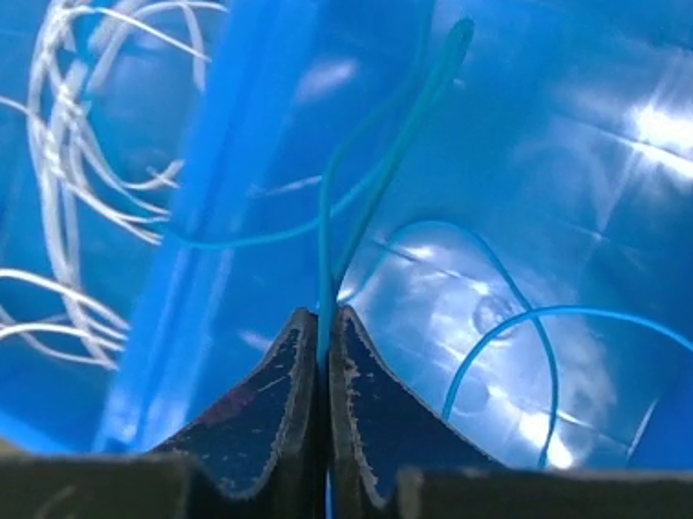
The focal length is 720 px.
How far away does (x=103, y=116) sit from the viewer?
29.5cm

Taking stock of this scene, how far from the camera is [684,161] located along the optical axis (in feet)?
0.785

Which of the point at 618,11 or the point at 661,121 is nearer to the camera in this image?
the point at 618,11

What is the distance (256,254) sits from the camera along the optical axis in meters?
0.186

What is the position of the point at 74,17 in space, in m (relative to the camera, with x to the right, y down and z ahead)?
(-0.111, -0.099, 0.285)

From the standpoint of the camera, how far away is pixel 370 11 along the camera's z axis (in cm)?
19.0

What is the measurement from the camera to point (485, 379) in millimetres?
274

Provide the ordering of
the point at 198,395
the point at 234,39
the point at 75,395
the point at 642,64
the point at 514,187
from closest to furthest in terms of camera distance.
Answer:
the point at 234,39
the point at 198,395
the point at 642,64
the point at 514,187
the point at 75,395

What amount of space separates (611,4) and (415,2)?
61mm

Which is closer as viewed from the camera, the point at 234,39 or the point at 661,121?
the point at 234,39

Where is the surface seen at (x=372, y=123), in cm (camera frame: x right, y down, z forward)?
(0.9, -4.6, 23.9)

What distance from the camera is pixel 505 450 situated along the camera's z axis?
0.908 ft

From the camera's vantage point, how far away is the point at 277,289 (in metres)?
0.210

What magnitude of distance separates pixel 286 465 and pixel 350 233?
0.192m

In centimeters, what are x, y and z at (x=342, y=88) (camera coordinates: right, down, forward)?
(-0.1, -4.7, 19.4)

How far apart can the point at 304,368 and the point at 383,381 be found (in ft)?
0.041

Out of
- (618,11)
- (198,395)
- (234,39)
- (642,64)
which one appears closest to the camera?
(234,39)

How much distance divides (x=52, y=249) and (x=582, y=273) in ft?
0.718

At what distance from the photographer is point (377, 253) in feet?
0.904

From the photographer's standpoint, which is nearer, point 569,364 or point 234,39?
point 234,39

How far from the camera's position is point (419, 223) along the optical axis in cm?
26.9

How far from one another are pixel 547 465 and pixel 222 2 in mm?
215

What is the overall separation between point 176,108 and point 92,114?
39 mm
